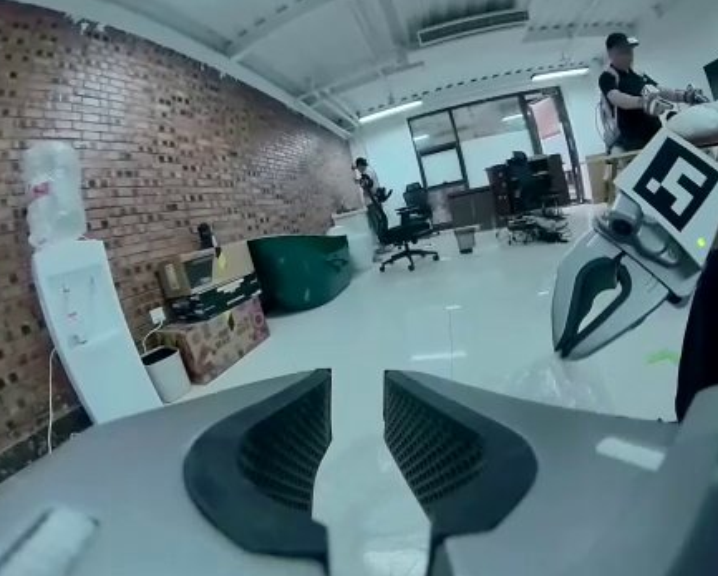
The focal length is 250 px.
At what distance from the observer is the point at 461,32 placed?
1.887 metres

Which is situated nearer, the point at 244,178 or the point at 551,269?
the point at 551,269

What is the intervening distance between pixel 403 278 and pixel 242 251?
145.6 centimetres

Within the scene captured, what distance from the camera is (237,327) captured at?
4.781 ft

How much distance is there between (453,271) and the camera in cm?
219.7

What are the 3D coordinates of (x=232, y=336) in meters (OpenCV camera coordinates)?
(-0.752, 0.303, 1.416)

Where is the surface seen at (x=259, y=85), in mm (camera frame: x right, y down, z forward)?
(-1183, -2353, 2251)

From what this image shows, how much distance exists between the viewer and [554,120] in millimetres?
3691

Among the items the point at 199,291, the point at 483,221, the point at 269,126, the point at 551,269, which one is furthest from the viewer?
the point at 483,221

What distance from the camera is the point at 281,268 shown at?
1908 mm

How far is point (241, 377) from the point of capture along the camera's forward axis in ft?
4.025

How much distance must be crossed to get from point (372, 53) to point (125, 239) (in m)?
3.520

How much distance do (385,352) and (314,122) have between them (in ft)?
12.442

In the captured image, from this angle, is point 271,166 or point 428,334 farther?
point 271,166

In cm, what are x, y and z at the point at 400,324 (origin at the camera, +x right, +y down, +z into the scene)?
(24.3, 21.7, 147.0)

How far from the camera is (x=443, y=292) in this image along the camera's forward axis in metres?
1.770

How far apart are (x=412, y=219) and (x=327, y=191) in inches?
63.30

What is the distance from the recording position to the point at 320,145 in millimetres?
3583

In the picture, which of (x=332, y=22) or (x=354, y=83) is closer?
(x=332, y=22)

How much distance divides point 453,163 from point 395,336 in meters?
4.557

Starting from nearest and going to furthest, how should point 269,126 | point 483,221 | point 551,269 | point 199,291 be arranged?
1. point 199,291
2. point 551,269
3. point 269,126
4. point 483,221

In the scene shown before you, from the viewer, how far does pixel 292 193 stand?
2786 millimetres

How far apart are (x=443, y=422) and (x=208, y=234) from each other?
6.233 ft
